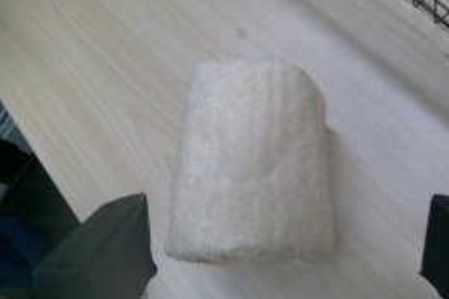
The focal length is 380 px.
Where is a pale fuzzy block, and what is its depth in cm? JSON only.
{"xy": [249, 213], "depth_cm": 12.6}
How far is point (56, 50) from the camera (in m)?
0.268
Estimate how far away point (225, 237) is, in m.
0.125
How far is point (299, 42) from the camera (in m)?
0.196
